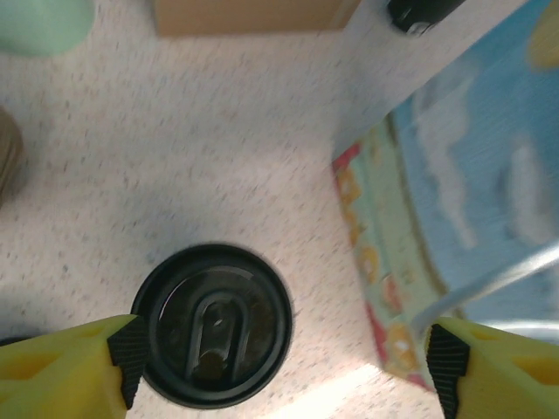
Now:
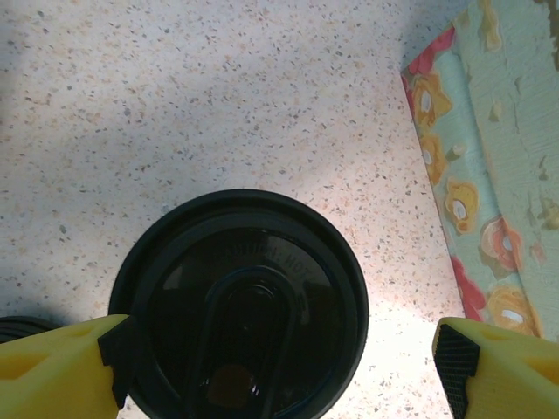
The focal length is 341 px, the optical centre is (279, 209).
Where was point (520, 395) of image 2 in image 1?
on the gripper
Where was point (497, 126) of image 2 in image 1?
[382, 213]
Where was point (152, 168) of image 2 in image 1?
[141, 223]
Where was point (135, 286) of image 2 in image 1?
[144, 305]
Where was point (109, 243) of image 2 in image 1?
[102, 281]
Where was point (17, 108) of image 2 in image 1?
[39, 174]
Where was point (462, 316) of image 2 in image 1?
[374, 347]
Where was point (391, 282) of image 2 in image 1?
[321, 319]
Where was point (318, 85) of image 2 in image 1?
[271, 168]
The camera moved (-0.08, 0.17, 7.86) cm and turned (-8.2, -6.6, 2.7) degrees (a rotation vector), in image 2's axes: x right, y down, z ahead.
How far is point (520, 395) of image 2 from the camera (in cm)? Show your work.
Match in image 1: it moves with the camera, so can't triangulate
Depth ~ 6.0 cm
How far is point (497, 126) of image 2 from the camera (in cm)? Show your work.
Match in image 1: (382, 213)
Lens distortion: small
Corrected for the turn = (382, 213) rotated by (8.2, 6.6, -2.7) degrees = (427, 157)
Parallax in x = 427 - 497 = -70 px
Pixels from centre = 427 - 279 = 148 px
Depth = (focal length * move right - pixels from centre * move ahead) / parallax = (341 * (-0.08) - 148 * 7.86) / (-70) = (-27.28 - 1163.28) / (-70) = -1190.56 / (-70) = 17.0 cm
